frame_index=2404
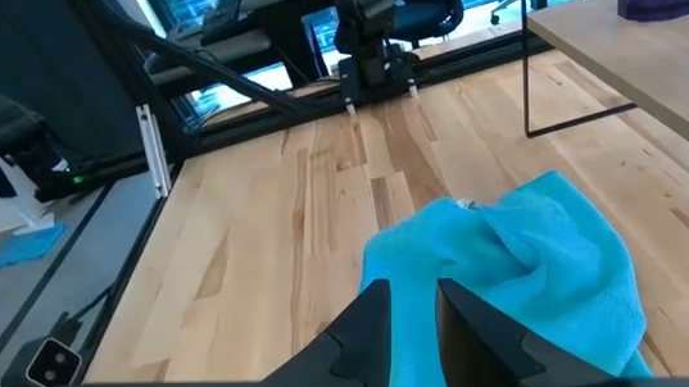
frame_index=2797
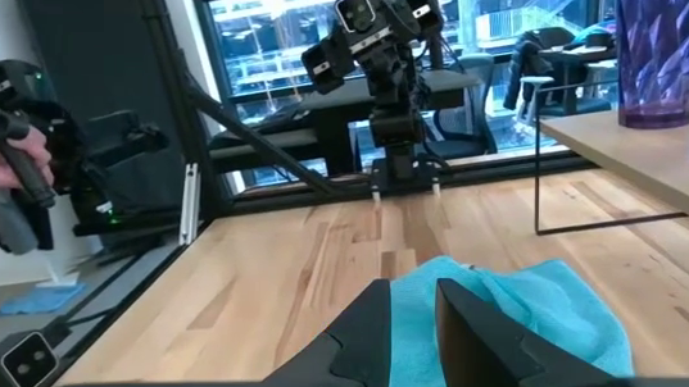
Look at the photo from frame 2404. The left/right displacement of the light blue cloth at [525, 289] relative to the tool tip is 4.0 inches right.
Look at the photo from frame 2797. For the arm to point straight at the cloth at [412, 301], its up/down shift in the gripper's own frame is 5.2 inches down.
